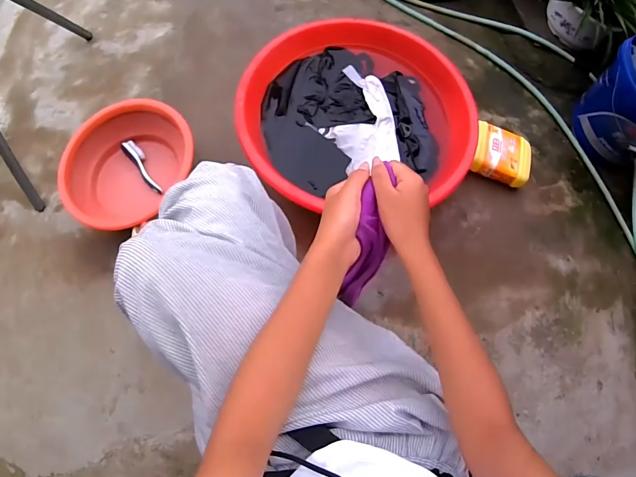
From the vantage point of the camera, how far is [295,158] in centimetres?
99.1

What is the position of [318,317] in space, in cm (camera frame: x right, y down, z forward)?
(0.1, 7.7, 39.8)

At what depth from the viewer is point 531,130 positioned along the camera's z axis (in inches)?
43.98

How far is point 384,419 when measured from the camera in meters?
0.406

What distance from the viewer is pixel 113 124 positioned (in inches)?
38.08

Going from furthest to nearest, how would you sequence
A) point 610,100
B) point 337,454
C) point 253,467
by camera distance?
point 610,100 → point 337,454 → point 253,467

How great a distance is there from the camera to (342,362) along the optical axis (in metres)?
0.442

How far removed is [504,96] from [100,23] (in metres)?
1.471

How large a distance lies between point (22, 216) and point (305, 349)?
3.510 feet

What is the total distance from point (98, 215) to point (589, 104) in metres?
1.445

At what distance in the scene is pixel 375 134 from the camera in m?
0.993

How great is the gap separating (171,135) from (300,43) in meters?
0.430

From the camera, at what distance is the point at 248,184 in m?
0.565

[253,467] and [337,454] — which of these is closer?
[253,467]

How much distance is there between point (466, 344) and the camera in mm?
389

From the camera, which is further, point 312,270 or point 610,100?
point 610,100

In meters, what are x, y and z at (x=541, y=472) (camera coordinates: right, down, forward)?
(0.204, 0.203, 0.280)

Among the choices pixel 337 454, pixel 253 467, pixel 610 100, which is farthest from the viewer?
pixel 610 100

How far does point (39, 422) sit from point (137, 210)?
65.8 centimetres

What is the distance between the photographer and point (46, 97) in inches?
44.81

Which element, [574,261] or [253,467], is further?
[574,261]

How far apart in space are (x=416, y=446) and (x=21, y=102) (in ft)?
5.044

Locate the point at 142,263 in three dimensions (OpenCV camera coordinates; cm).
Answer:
(-17.5, 2.6, 38.5)
